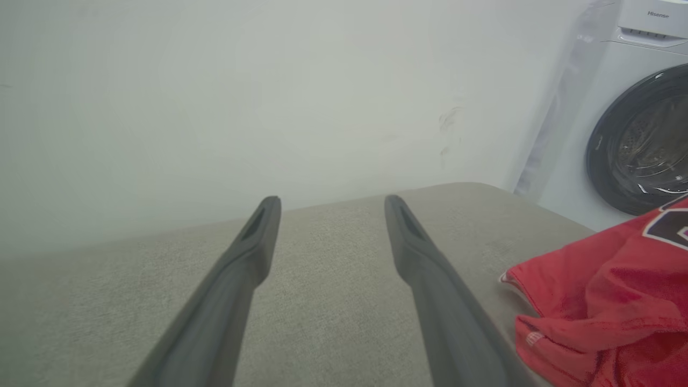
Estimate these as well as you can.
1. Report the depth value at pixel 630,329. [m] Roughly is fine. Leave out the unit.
0.16
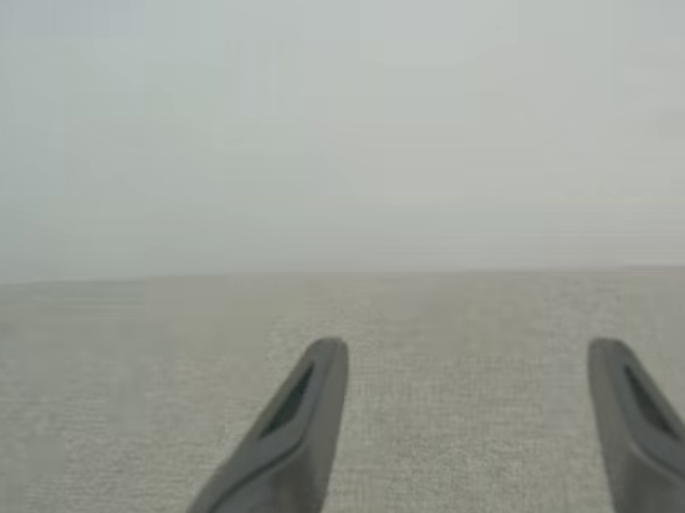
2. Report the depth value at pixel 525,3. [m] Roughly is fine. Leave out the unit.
0.51
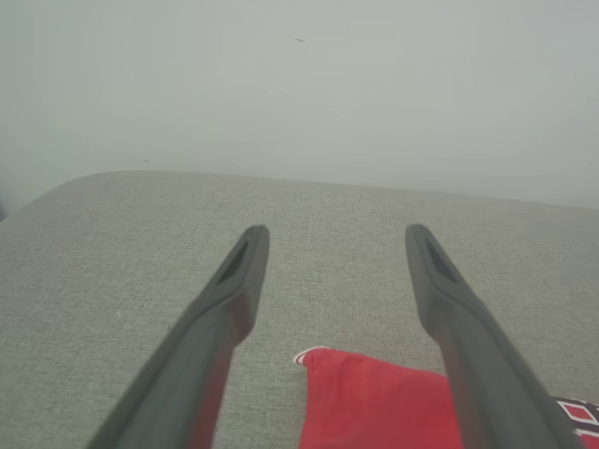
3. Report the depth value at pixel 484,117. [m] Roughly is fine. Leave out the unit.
0.54
